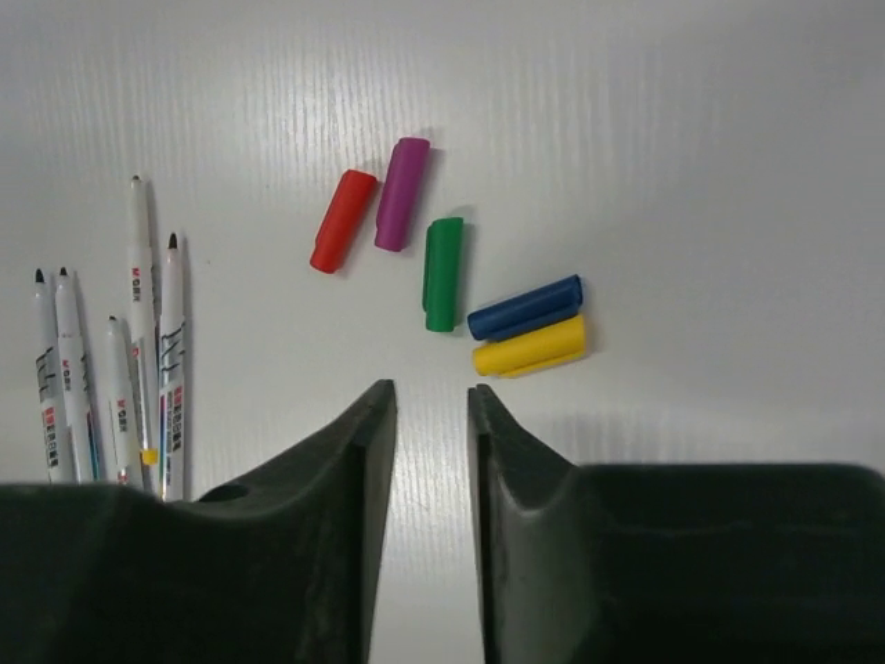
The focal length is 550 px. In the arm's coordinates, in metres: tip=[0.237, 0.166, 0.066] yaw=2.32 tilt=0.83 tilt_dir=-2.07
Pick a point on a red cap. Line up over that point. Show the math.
Red cap: pixel (351, 199)
Spot straight below the gripper: (488, 361)
Gap right in the image ≈ -0.054 m
Gap up in the image ≈ 0.058 m
Image right, in the arm's axes = (cos(yaw), sin(yaw)) = (cos(2.32), sin(2.32)) = (-0.681, 0.732)
Image up, in the arm's axes = (-sin(yaw), cos(yaw)) = (-0.732, -0.681)
Move = gap right × image right + gap up × image up = -0.054 × (-0.681, 0.732) + 0.058 × (-0.732, -0.681) = (-0.006, -0.079) m
Goal = tip + move = (0.237, 0.166) + (-0.006, -0.079) = (0.231, 0.087) m
Length of the move = √((-0.006)² + (-0.079)²) = 0.079 m
Lined up to begin with (within 0.02 m)? 0.079 ≥ 0.02, so no
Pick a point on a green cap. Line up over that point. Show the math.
Green cap: pixel (447, 231)
Spot straight below the gripper: (488, 361)
Gap right in the image ≈ -0.016 m
Gap up in the image ≈ 0.046 m
Image right, in the arm's axes = (cos(yaw), sin(yaw)) = (cos(2.32), sin(2.32)) = (-0.681, 0.732)
Image up, in the arm's axes = (-sin(yaw), cos(yaw)) = (-0.732, -0.681)
Move = gap right × image right + gap up × image up = -0.016 × (-0.681, 0.732) + 0.046 × (-0.732, -0.681) = (-0.023, -0.043) m
Goal = tip + move = (0.237, 0.166) + (-0.023, -0.043) = (0.214, 0.123) m
Length of the move = √((-0.023)² + (-0.043)²) = 0.049 m
Lined up to begin with (within 0.02 m)? 0.049 ≥ 0.02, so no
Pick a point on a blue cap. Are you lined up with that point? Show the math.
Blue cap: pixel (557, 300)
Spot straight below the gripper: (488, 361)
Gap right in the image ≈ 0.024 m
Gap up in the image ≈ 0.023 m
Image right, in the arm's axes = (cos(yaw), sin(yaw)) = (cos(2.32), sin(2.32)) = (-0.681, 0.732)
Image up, in the arm's axes = (-sin(yaw), cos(yaw)) = (-0.732, -0.681)
Move = gap right × image right + gap up × image up = 0.024 × (-0.681, 0.732) + 0.023 × (-0.732, -0.681) = (-0.033, 0.002) m
Goal = tip + move = (0.237, 0.166) + (-0.033, 0.002) = (0.204, 0.168) m
Length of the move = √((-0.033)² + 0.002²) = 0.033 m
Lined up (within 0.02 m)? 0.033 ≥ 0.02, so no
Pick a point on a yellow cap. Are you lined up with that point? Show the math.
Yellow cap: pixel (557, 345)
Spot straight below the gripper: (488, 361)
Gap right in the image ≈ 0.025 m
Gap up in the image ≈ 0.007 m
Image right, in the arm's axes = (cos(yaw), sin(yaw)) = (cos(2.32), sin(2.32)) = (-0.681, 0.732)
Image up, in the arm's axes = (-sin(yaw), cos(yaw)) = (-0.732, -0.681)
Move = gap right × image right + gap up × image up = 0.025 × (-0.681, 0.732) + 0.007 × (-0.732, -0.681) = (-0.022, 0.014) m
Goal = tip + move = (0.237, 0.166) + (-0.022, 0.014) = (0.215, 0.180) m
Length of the move = √((-0.022)² + 0.014²) = 0.026 m
Lined up (within 0.02 m)? 0.026 ≥ 0.02, so no
